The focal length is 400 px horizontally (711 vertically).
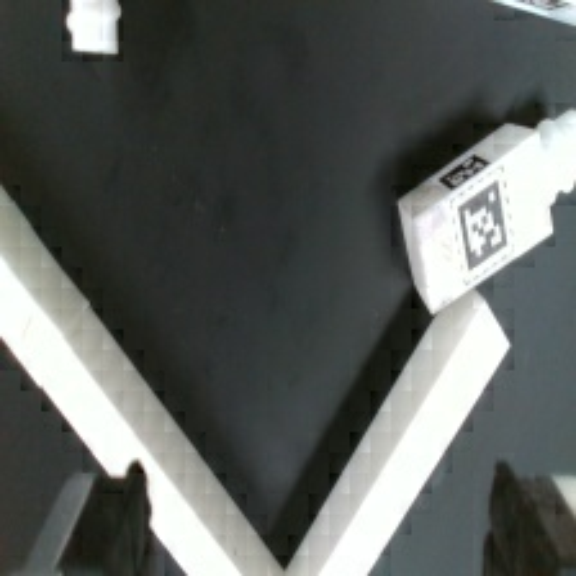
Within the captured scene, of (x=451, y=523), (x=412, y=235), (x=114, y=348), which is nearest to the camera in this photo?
(x=412, y=235)

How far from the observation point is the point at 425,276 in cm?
20.2

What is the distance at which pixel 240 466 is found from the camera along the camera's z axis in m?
0.247

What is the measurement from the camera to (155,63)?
0.699 feet

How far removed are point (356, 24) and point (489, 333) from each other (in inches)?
4.43

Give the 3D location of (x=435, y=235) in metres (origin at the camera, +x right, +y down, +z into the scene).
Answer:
(0.070, -0.013, 0.199)

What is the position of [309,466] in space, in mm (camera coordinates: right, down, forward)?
(11, 63, 250)

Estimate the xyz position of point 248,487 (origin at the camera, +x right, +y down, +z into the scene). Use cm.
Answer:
(-2.7, 7.1, 25.0)

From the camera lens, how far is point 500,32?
21.3 centimetres

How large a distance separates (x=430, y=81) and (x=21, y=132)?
8.60 inches

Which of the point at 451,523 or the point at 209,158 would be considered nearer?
the point at 209,158

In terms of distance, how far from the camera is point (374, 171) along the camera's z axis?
0.735 feet

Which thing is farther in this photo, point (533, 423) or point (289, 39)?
point (533, 423)

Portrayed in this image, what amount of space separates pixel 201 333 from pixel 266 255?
0.150 feet

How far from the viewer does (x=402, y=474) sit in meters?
0.222

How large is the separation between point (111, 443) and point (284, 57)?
0.145 metres

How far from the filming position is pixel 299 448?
24.7 cm

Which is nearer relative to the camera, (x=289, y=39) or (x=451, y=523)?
(x=289, y=39)

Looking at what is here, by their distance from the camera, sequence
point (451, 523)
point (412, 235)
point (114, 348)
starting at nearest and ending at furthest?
point (412, 235), point (114, 348), point (451, 523)

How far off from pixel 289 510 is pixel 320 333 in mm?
68

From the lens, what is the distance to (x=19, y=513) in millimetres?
250

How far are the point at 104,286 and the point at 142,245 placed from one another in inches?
1.04

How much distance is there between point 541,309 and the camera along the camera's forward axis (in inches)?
9.37
